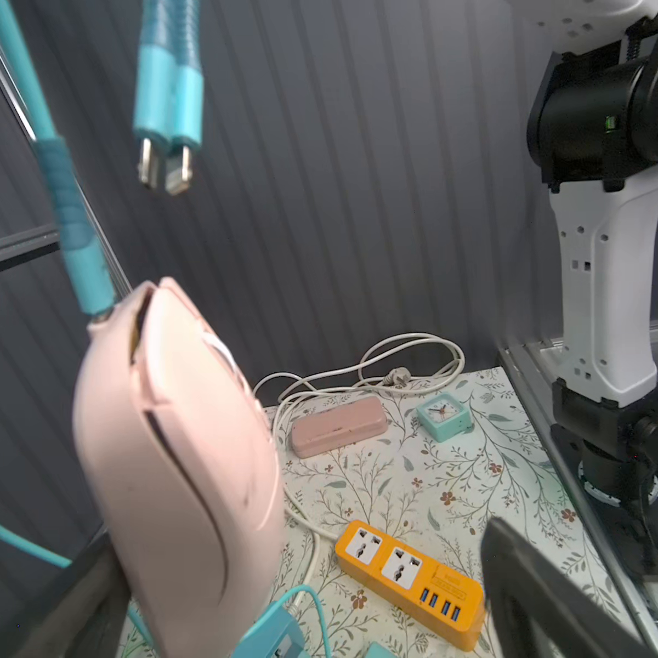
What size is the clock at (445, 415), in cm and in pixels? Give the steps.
True span ≈ 7.3 cm
Edge pixels: (422, 426), (466, 407)
Span in pixels = √((466 − 422)² + (426 − 407)²) = 48 px
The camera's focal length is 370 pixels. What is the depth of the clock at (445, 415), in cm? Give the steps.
Depth = focal length × true span / span in pixels = 370 × 7.3 / 48 = 56.3 cm
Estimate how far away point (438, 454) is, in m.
0.546
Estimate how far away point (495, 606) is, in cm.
8.7
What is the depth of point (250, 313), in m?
0.777
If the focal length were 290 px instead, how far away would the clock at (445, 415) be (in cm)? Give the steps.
Depth = focal length × true span / span in pixels = 290 × 7.3 / 48 = 44.1 cm
